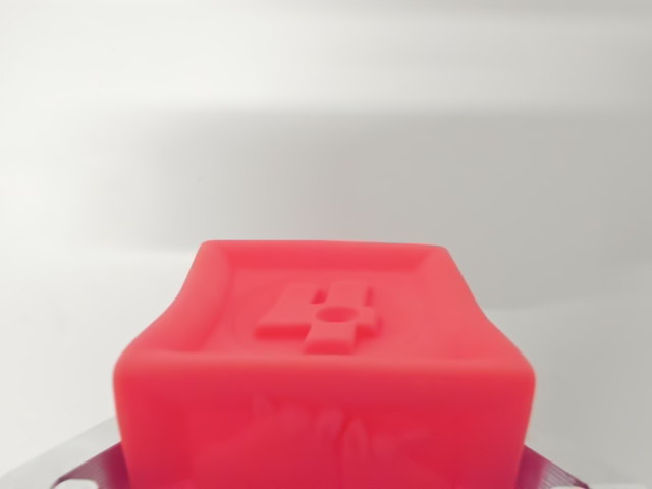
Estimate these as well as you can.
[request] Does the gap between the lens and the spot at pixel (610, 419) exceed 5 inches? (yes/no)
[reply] yes
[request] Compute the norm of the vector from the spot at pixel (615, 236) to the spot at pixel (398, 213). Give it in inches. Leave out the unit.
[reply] 3.0
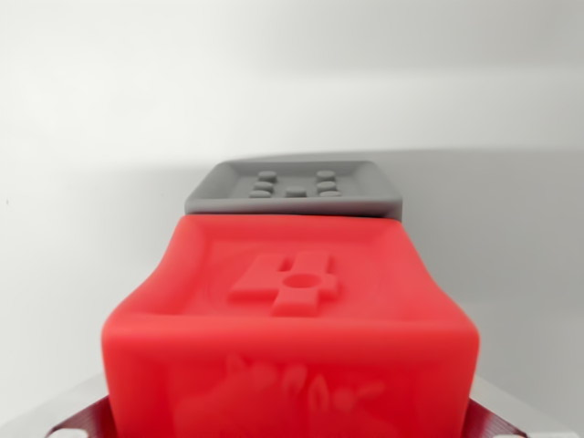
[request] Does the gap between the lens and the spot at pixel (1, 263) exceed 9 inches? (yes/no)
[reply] no
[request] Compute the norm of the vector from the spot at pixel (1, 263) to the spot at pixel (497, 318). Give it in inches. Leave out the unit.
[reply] 7.4
